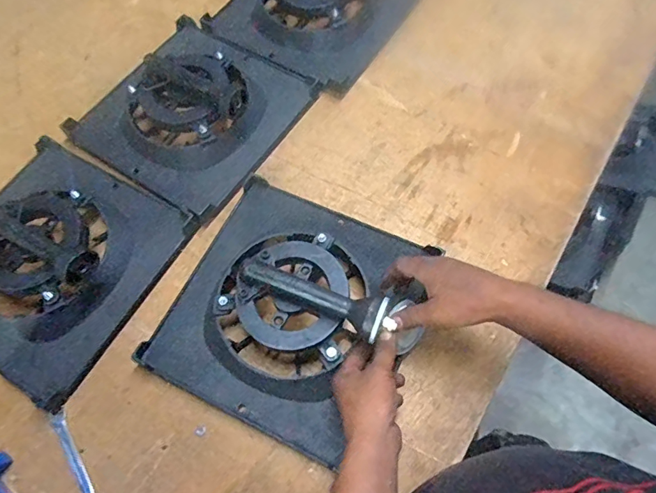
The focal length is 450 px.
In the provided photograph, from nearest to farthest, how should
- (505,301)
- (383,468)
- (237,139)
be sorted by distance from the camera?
(383,468), (505,301), (237,139)

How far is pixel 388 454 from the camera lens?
1.365 ft

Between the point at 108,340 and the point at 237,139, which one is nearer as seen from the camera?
the point at 108,340

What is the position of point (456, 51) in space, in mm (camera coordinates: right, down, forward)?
(218, -331, 762)

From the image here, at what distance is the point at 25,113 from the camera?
29.66 inches

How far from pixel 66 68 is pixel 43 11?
15.0 cm

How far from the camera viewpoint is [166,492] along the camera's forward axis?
51.5 cm

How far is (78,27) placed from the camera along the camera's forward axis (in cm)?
81.6

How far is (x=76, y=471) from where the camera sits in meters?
0.523

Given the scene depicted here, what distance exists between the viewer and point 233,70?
70.9 centimetres

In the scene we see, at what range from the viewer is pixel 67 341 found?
1.852 ft

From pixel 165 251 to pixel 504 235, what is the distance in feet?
1.554

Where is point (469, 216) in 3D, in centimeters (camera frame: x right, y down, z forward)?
(20.1, -4.2, 63.9)

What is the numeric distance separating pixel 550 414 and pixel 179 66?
3.927 ft

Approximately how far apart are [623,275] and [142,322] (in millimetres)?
1407

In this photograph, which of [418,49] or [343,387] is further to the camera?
[418,49]

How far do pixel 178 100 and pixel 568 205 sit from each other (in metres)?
0.587

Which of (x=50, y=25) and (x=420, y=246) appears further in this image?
(x=50, y=25)

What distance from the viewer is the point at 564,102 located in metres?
0.713

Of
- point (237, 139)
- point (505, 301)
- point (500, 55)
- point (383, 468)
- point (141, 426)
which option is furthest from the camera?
point (500, 55)

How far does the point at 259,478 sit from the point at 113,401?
0.207 metres

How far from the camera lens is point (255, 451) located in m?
0.525

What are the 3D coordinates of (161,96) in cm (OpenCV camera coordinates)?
(-24.7, -22.3, 66.8)
